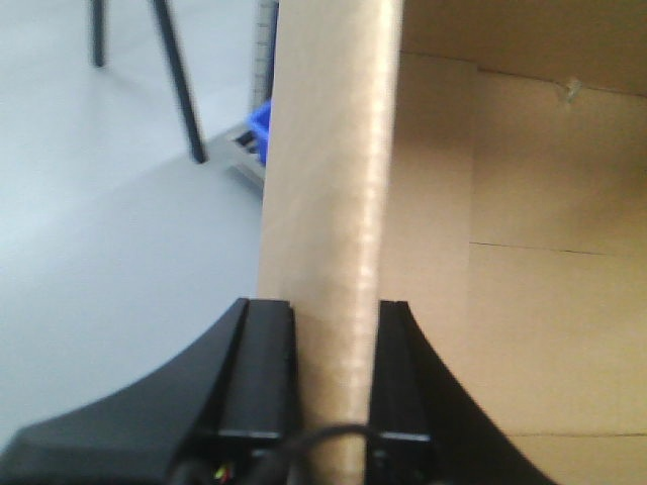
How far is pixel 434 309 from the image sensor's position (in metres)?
0.33

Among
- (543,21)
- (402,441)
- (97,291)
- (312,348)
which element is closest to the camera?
(402,441)

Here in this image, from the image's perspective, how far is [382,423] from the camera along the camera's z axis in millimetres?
77

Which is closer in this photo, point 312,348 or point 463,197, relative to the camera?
point 312,348

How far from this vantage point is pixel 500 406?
327 millimetres

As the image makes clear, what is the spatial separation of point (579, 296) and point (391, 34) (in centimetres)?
32.6

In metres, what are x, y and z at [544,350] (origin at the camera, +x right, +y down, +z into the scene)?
(0.157, 0.089, 0.343)

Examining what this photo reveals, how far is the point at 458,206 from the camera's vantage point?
1.129ft

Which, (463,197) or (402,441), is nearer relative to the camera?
(402,441)

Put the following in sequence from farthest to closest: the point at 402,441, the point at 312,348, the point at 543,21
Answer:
the point at 543,21 → the point at 312,348 → the point at 402,441

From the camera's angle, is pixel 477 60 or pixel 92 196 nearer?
pixel 477 60

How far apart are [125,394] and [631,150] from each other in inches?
17.00

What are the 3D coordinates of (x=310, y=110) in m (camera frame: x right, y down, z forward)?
(-0.001, -0.026, 0.121)

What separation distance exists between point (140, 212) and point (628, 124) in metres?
1.12

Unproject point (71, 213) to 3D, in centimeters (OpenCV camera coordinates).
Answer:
(-62.1, -1.5, 127.9)

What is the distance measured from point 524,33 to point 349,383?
300mm

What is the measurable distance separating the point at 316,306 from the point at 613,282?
13.91 inches

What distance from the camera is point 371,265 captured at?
0.301ft

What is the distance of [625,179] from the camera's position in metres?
0.39

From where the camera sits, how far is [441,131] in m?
0.34

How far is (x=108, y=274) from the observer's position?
1137 millimetres

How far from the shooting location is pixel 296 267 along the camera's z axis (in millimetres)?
118

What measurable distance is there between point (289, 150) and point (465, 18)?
19.8 cm
